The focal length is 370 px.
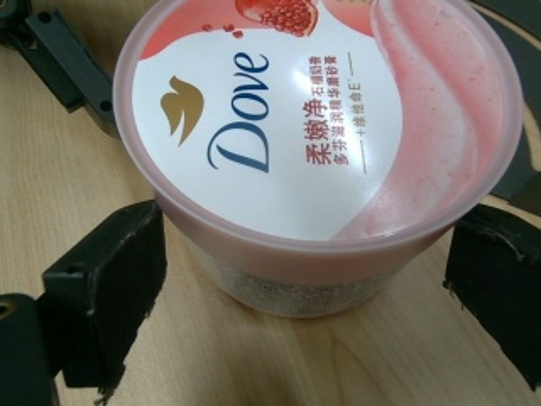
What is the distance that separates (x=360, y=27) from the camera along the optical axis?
3.25 inches

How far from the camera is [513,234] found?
0.237 feet

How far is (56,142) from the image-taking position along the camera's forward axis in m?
0.19

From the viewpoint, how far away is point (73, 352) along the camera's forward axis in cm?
6.2

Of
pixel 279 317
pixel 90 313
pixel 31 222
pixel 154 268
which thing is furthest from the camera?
pixel 31 222

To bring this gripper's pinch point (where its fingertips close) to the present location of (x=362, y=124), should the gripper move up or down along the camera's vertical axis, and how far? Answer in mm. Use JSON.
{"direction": "up", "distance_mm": 22}

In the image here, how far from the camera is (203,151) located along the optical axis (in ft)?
0.23

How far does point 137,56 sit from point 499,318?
9.4cm

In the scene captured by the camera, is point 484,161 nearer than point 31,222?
Yes

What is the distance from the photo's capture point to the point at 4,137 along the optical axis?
0.19 m

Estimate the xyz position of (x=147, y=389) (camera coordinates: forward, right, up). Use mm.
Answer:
(127, -42, -65)

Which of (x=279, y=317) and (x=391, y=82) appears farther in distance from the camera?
(x=279, y=317)

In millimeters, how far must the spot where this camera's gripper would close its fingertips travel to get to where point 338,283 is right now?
38

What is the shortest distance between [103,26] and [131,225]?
0.22 meters

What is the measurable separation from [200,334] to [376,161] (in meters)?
0.10

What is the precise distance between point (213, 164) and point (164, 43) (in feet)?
0.11

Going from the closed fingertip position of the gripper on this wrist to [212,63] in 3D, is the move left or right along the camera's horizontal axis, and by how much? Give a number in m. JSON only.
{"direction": "left", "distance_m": 0.021}

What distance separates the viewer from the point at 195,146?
0.232 feet

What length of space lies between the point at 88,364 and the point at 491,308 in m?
0.08

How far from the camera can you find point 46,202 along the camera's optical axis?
167mm

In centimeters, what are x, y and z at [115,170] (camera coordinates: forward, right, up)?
(17.6, -7.4, 1.6)

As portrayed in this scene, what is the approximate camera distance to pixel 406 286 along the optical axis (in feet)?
0.47

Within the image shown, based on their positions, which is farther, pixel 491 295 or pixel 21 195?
pixel 21 195

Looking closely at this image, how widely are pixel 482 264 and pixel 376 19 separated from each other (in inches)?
2.33

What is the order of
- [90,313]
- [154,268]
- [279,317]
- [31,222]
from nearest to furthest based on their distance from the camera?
[90,313] → [154,268] → [279,317] → [31,222]

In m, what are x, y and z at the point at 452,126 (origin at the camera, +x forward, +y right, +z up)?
(0.071, 0.035, 0.015)

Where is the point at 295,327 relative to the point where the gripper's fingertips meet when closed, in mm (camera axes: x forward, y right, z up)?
(25, 1, -40)
